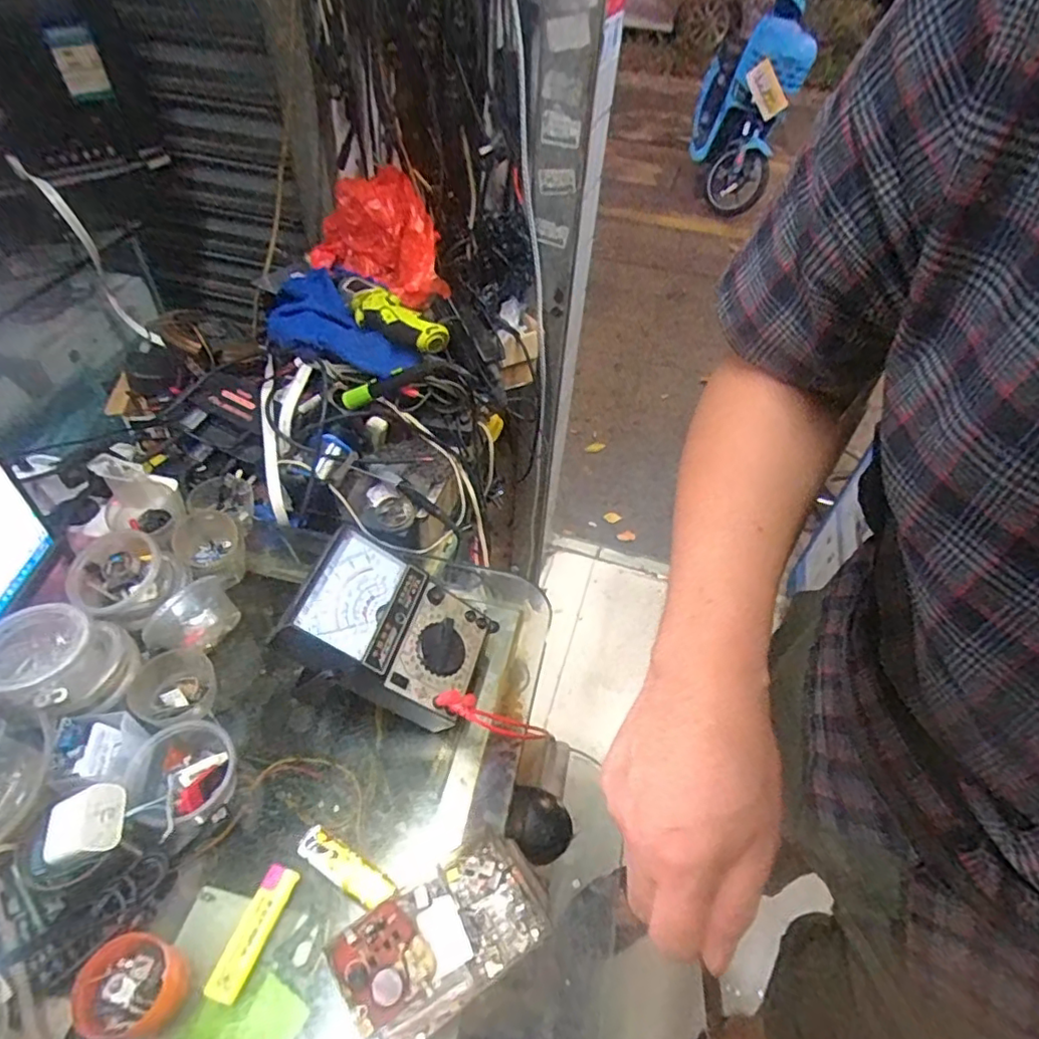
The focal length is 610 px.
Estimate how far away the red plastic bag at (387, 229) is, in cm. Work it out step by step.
Opposite edges: (320, 241), (450, 295)
Real span ~ 20.7 cm
Apparent span = sqrt((450 - 320)**2 + (295 - 241)**2) = 141 px
Distance from the camera = focal length * real span / apparent span = 610 * 20.7 / 141 = 89.6 cm
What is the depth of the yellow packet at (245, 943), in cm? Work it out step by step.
Opposite edges: (285, 866), (215, 1003)
Real span ~ 10.8 cm
Apparent span = sqrt((285 - 215)**2 + (1003 - 866)**2) = 154 px
Distance from the camera = focal length * real span / apparent span = 610 * 10.8 / 154 = 42.8 cm
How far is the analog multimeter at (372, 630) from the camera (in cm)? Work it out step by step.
Opposite edges: (305, 582), (472, 683)
Real span ~ 16.6 cm
Apparent span = sqrt((472 - 305)**2 + (683 - 582)**2) = 195 px
Distance from the camera = focal length * real span / apparent span = 610 * 16.6 / 195 = 51.9 cm
